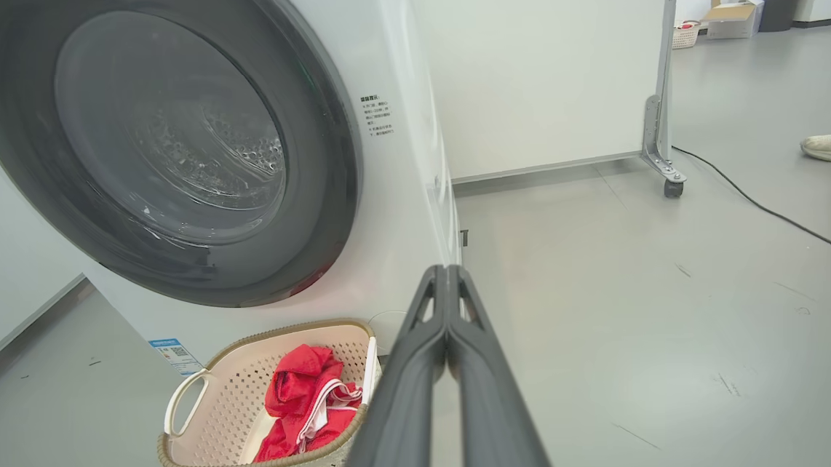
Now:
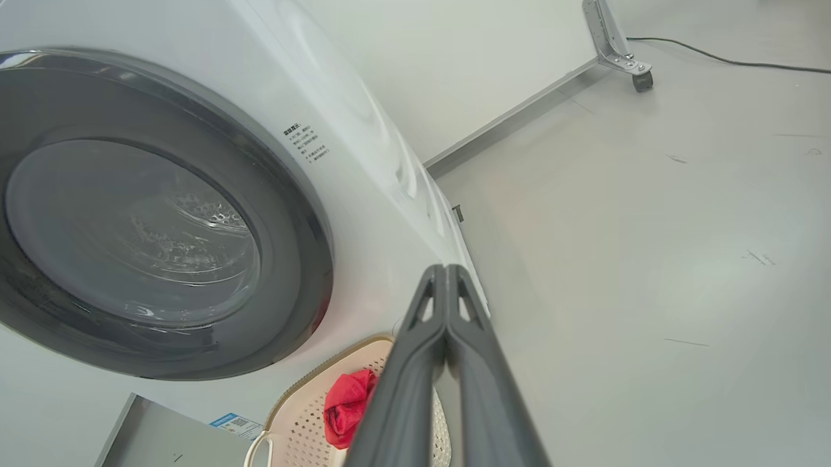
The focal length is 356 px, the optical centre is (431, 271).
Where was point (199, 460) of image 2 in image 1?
[116, 373]
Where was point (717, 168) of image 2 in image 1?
[713, 291]
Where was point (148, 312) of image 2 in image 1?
[146, 210]
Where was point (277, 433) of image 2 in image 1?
[216, 377]
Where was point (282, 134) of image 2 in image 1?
[358, 99]
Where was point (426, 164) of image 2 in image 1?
[453, 180]
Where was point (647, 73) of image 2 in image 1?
[681, 184]
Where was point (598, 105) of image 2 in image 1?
[626, 194]
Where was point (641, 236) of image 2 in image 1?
[627, 325]
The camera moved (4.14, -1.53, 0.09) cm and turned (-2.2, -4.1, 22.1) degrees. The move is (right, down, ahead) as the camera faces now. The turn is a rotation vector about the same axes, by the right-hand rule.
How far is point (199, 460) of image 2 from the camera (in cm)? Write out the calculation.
Match in image 1: (116, 373)
Lens distortion: too large to triangulate
Depth: about 88.0 cm
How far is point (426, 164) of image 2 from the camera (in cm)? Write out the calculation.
Match in image 1: (453, 180)
Lens distortion: small
Without the rotation = (453, 180) rotated by (2.2, 4.1, -22.1) degrees = (439, 159)
Disparity in x = 439 - 426 = 13 px
Pixels from centre = 439 - 431 = 8 px
Depth = (focal length * move right - pixels from centre * move ahead) / disparity = (356 * 4.14 - 8 * 0.09) / 13 = (1473.84 - 0.72) / 13 = 1473.12 / 13 = 113.3 cm
